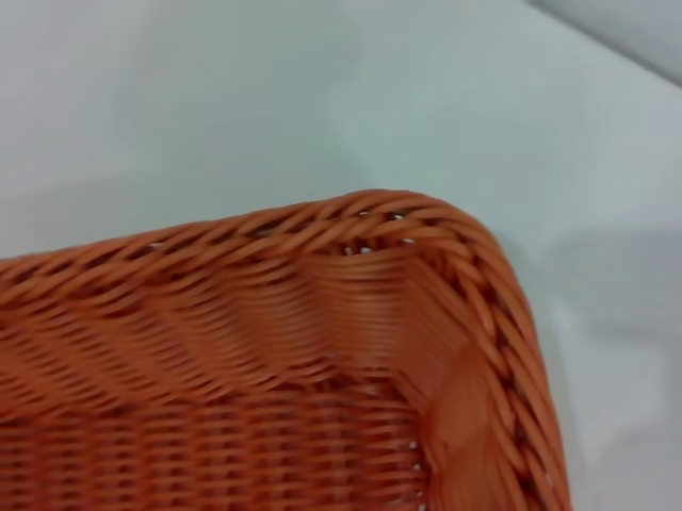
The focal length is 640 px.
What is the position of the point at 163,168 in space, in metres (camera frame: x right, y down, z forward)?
(-0.096, -0.046, 0.338)

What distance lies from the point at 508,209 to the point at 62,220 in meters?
0.230

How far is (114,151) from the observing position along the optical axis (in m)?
0.339

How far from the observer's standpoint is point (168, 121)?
344 mm

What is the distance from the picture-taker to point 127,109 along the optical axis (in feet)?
1.132

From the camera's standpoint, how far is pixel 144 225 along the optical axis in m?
0.331

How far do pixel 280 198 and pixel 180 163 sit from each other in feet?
0.183

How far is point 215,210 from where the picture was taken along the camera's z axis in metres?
0.334

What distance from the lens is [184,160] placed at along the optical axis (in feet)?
1.114

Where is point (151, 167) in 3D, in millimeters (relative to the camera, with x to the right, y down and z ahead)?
(-102, -47, 338)

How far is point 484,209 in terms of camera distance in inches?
13.42

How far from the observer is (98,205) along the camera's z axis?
33.3 cm

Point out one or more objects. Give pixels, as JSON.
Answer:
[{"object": "basket", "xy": [405, 219]}]

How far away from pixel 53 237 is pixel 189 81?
0.108 metres

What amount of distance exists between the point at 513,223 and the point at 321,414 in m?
0.140
